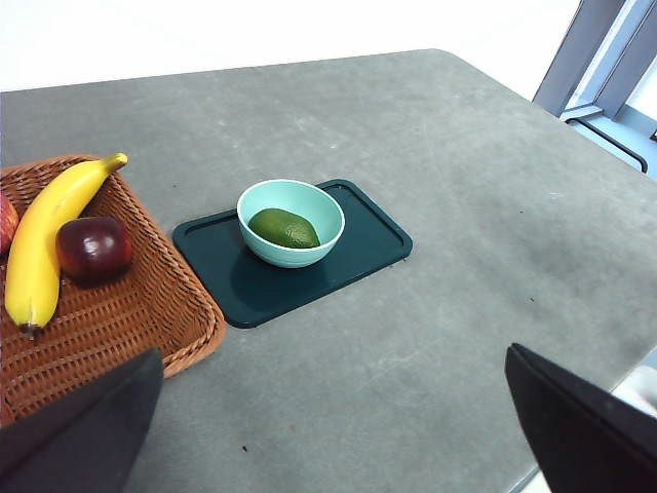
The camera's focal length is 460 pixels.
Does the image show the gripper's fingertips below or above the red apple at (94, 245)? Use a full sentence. The gripper's fingertips appear below the red apple at (94, 245) in the image.
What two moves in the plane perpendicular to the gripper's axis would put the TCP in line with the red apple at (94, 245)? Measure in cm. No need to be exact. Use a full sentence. The sideways and vertical offset from the gripper's axis to the red apple at (94, 245) is 22 cm to the left and 8 cm down.
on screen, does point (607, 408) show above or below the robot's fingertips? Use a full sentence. Point (607, 408) appears below the robot's fingertips in the photo.
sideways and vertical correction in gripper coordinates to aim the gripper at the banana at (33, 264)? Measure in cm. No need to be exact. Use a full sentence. To line the gripper up with the banana at (33, 264) in its own frame, it should move 27 cm to the left and 9 cm down.
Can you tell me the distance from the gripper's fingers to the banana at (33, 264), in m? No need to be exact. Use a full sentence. The Euclidean distance from the gripper fingertips to the banana at (33, 264) is 0.39 m.
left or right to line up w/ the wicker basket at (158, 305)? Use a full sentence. The wicker basket at (158, 305) is positioned to the gripper's left.
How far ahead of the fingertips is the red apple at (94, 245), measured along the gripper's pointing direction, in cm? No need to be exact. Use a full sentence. In the gripper's forward direction, the gap from the tips to the red apple at (94, 245) measures 29 cm.
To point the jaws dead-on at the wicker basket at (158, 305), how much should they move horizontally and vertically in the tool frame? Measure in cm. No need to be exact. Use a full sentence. In the gripper's frame, pointing the fingers straight at the wicker basket at (158, 305) calls for a shift of 17 cm to the left and 14 cm down.
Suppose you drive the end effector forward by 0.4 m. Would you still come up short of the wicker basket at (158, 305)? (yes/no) no
